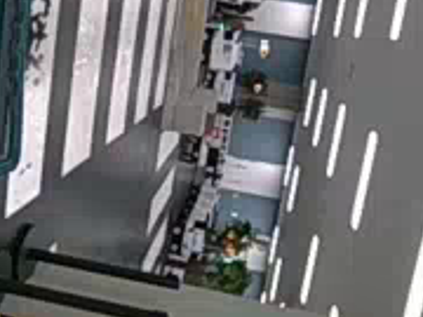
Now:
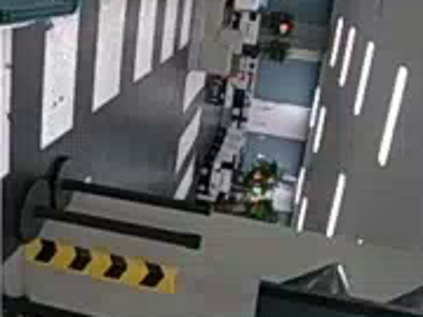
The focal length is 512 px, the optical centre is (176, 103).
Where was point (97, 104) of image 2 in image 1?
[66, 169]
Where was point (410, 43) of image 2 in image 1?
[380, 109]
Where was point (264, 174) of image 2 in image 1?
[237, 234]
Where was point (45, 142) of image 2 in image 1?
[11, 210]
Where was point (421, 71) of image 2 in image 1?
[391, 138]
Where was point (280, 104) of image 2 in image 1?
[254, 162]
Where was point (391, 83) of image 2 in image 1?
[362, 147]
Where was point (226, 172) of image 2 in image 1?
[199, 232]
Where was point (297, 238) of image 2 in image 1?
[267, 311]
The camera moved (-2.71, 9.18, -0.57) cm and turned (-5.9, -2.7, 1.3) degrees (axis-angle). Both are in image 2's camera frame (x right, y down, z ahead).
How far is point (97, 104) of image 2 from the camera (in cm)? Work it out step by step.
Same point in image 1: (66, 169)
Lens distortion: small
With the camera's turn undone = (66, 169) rotated by (5.9, 2.7, -1.3) degrees = (93, 118)
Parallax in y = 118 − 104 = 14 px
Pixels from centre = 118 − 103 = 15 px
Depth = (focal length × move down − pixels from centre × move ahead) ÷ parallax = (512 × 9.18 − 15 × (-0.57)) ÷ 14 = (4700.16 − (-8.55)) ÷ 14 = 4708.71 ÷ 14 = 336.3 cm
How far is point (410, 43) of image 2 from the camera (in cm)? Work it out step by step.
Same point in image 1: (380, 109)
Lens distortion: small
With the camera's turn undone = (380, 109) rotated by (5.9, 2.7, -1.3) degrees = (409, 51)
Parallax in y = 51 − 43 = 8 px, too small to triangulate
Estimated depth ≈ 619.0 cm
